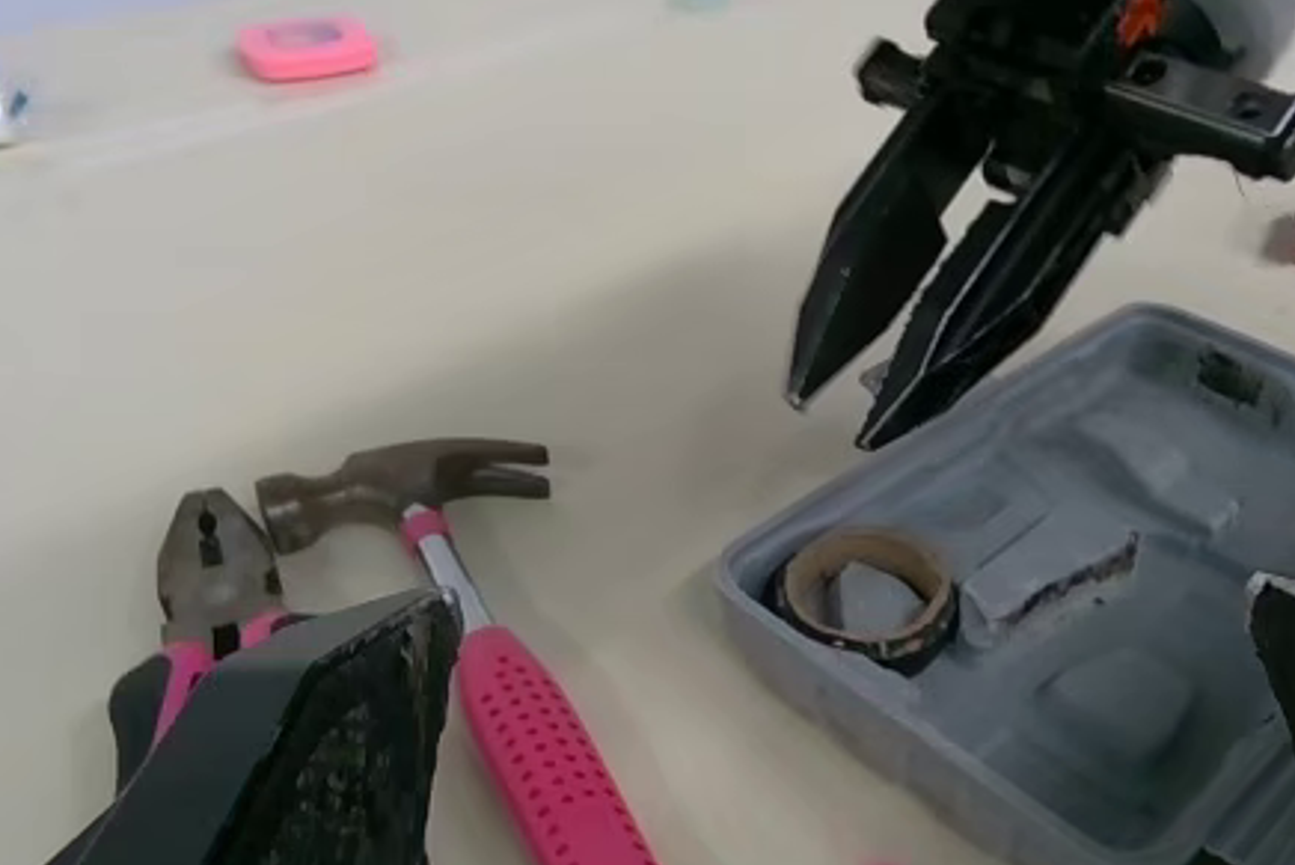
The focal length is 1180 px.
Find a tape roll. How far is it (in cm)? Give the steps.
Pixel: (800, 587)
Opposite edges: (790, 561), (954, 623)
Span in pixels = √((954 − 790)² + (623 − 561)²) = 175 px
Actual span ≈ 4.0 cm
Distance = focal length × actual span ÷ span in pixels = 1180 × 4.0 ÷ 175 = 27.0 cm
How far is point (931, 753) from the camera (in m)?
0.230
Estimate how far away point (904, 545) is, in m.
0.279
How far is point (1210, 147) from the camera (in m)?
0.204
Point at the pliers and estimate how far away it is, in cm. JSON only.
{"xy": [221, 587], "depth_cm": 26.6}
